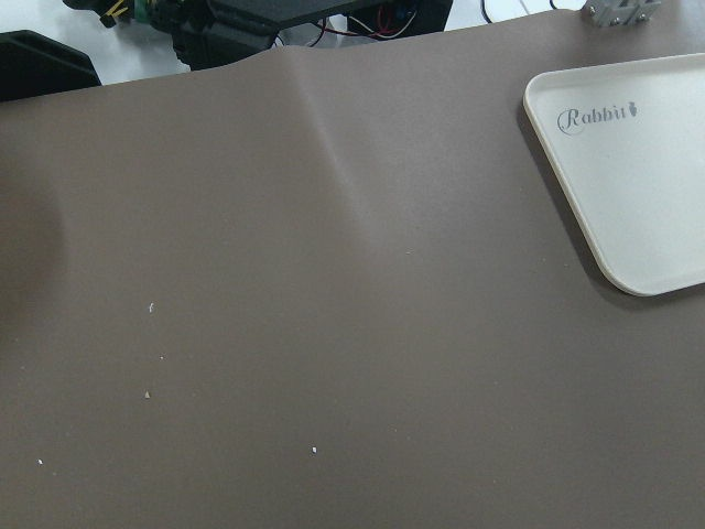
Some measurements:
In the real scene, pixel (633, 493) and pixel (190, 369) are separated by 0.310 metres, point to point.
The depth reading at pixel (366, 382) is 0.353 metres.
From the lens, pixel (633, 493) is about 0.344 metres away.
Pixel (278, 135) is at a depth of 0.424 metres.
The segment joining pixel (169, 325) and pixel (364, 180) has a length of 0.187 metres.
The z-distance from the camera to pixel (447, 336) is 0.373 metres.
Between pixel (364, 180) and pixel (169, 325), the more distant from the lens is pixel (364, 180).
